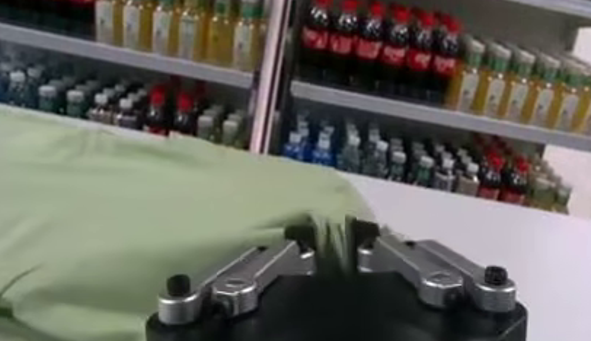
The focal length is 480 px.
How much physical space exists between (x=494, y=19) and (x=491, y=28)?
0.094 feet

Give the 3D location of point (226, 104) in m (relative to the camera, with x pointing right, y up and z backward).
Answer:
(-0.211, 0.206, -1.525)

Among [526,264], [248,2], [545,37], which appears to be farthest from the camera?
[545,37]

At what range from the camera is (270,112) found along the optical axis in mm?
1225

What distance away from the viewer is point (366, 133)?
1.456 meters

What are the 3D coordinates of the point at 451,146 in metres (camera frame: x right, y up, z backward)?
(0.496, 0.076, -1.488)

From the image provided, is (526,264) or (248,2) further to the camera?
(248,2)

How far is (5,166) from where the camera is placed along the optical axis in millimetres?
387

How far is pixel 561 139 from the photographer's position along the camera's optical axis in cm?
126.6

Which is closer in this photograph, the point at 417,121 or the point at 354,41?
the point at 354,41

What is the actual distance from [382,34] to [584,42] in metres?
0.747

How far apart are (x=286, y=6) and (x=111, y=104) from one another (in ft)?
1.932

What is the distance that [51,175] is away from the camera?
0.388 m

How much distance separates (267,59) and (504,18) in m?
0.841

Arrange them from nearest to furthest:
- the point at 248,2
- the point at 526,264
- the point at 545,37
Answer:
the point at 526,264, the point at 248,2, the point at 545,37

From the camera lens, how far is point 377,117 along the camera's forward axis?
5.038ft

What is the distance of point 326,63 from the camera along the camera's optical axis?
128.8cm

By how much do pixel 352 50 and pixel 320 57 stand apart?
0.288 feet

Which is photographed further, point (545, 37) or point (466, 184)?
point (545, 37)

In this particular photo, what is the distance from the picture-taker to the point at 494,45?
4.137 ft

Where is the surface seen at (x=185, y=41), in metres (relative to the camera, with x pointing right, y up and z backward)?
(-0.284, 0.337, -1.282)

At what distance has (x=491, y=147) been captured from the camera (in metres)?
1.440

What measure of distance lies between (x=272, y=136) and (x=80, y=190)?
92.4 centimetres
